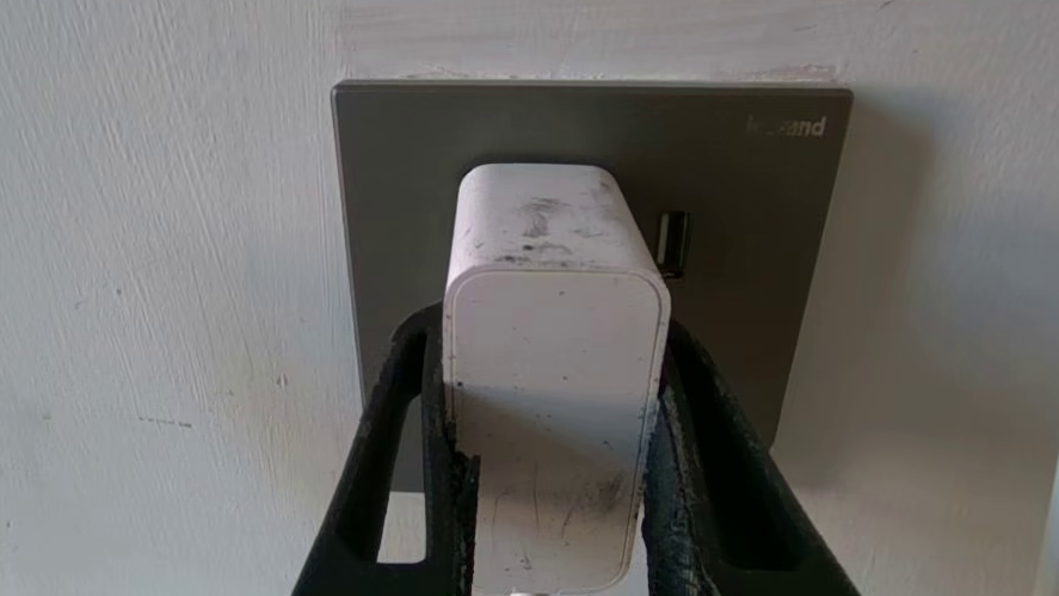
The span of the small white rounded-cube plastic adapter from edge to edge is 2.9 cm.
Lengthwise, the small white rounded-cube plastic adapter comes in at around 6.9 cm.
The camera is separated from the small white rounded-cube plastic adapter by 10.4 cm.
